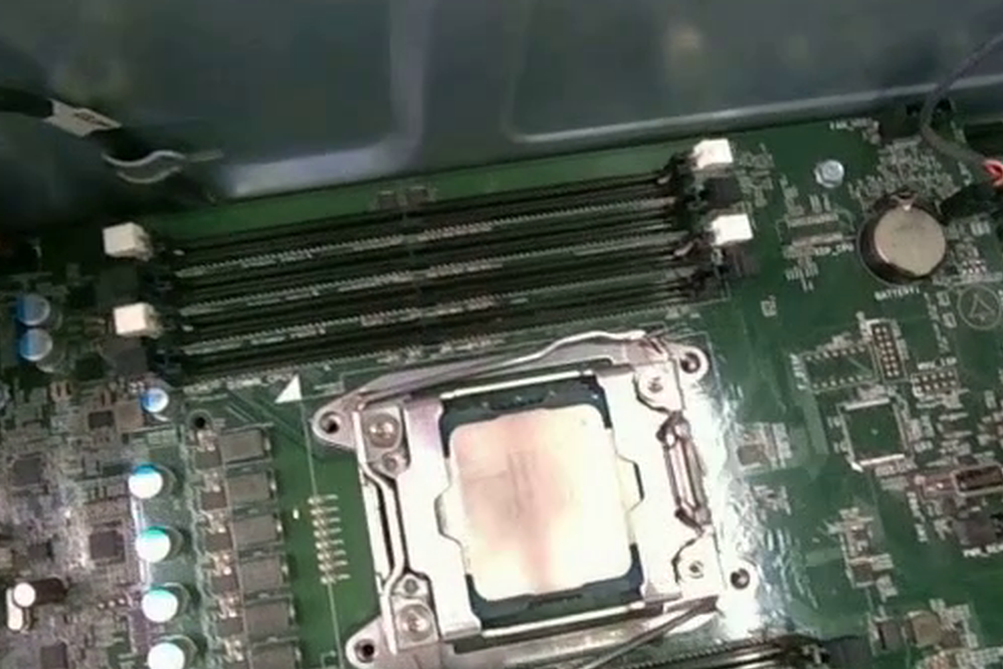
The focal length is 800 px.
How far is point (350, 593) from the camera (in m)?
0.193
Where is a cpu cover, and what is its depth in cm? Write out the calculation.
Position in the image: (398, 511)
Endpoints: (370, 538), (703, 470)
Size in pixels = √((703 − 370)² + (538 − 470)²) = 340 px
True size ≈ 8.4 cm
Distance from the camera = focal length × true size ÷ size in pixels = 800 × 8.4 ÷ 340 = 19.8 cm
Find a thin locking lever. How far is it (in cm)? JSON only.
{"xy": [626, 641], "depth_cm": 19.3}
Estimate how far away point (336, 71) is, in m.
0.169
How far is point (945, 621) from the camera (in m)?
0.201
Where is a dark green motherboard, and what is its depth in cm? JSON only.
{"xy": [897, 390], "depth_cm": 21.1}
